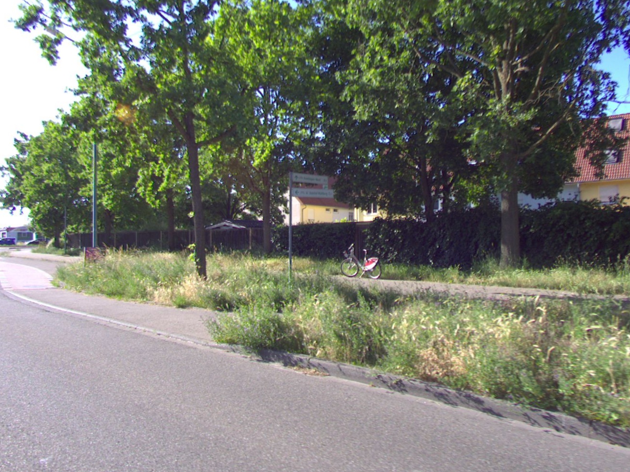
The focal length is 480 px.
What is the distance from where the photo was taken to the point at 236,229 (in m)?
30.4

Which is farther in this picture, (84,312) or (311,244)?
(311,244)

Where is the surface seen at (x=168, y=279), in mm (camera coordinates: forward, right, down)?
(12875, -3945, 1143)

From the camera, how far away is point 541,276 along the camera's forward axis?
1423cm

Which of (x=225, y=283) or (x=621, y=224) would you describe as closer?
(x=225, y=283)

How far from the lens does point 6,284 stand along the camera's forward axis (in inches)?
741

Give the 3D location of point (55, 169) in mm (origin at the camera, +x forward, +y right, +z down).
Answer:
(38835, -21305, -5292)

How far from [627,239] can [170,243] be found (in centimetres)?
2596

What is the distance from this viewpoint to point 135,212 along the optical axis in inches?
1467

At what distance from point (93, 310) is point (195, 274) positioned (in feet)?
8.50

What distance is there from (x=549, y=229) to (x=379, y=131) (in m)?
7.00

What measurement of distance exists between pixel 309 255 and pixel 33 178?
1112 inches

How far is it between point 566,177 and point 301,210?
3801cm

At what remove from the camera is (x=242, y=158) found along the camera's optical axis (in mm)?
24853

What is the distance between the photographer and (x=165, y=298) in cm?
1125

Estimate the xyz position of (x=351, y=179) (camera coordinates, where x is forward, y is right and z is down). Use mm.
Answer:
(19316, 1461, -2228)

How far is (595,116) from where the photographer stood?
48.9ft

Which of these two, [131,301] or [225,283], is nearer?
[225,283]

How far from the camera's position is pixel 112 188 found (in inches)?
1194

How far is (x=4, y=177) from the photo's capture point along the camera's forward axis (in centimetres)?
4786

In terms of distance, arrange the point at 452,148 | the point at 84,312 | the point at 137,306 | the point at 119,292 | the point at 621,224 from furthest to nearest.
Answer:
the point at 452,148, the point at 621,224, the point at 119,292, the point at 137,306, the point at 84,312

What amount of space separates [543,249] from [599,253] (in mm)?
1839

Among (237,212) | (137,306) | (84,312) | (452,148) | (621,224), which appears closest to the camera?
(84,312)
